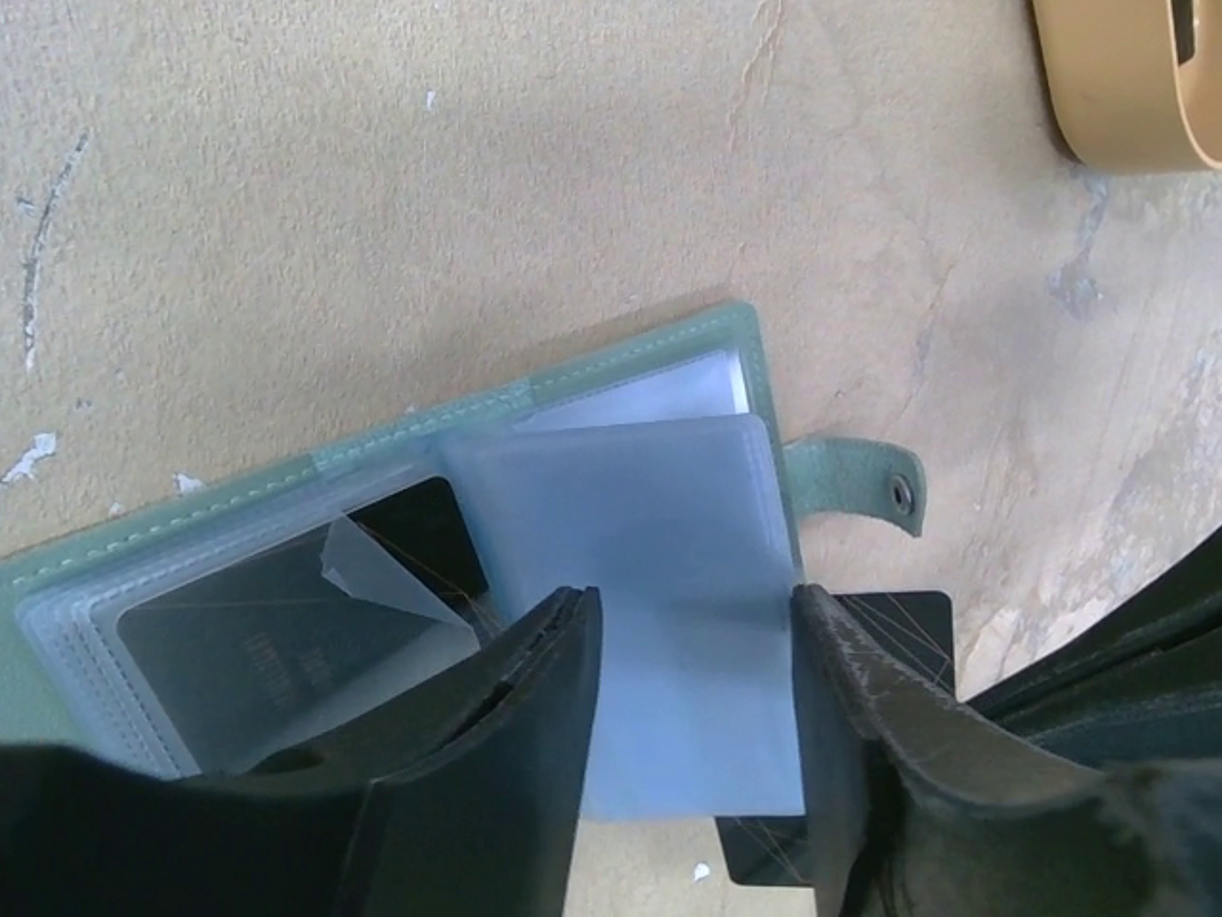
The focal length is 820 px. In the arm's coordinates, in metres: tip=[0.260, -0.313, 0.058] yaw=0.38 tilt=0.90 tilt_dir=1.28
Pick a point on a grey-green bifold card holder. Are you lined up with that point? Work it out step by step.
Grey-green bifold card holder: at (197, 631)
Where the gripper would land if lowered straight down: (669, 594)
Offset right in the picture ≈ -0.074 m
Offset up in the picture ≈ 0.001 m
Picture right, in the arm's axes = (cos(yaw), sin(yaw)) = (cos(0.38), sin(0.38)) = (0.929, 0.371)
Picture up, in the arm's axes = (-sin(yaw), cos(yaw)) = (-0.371, 0.929)
Move = offset right × picture right + offset up × picture up = -0.074 × (0.929, 0.371) + 0.001 × (-0.371, 0.929) = (-0.069, -0.027) m
Target = tip + move = (0.260, -0.313) + (-0.069, -0.027) = (0.191, -0.340) m
Distance to move = √((-0.069)² + (-0.027)²) = 0.074 m
Lined up (within 0.02 m)? 0.074 ≥ 0.02, so no
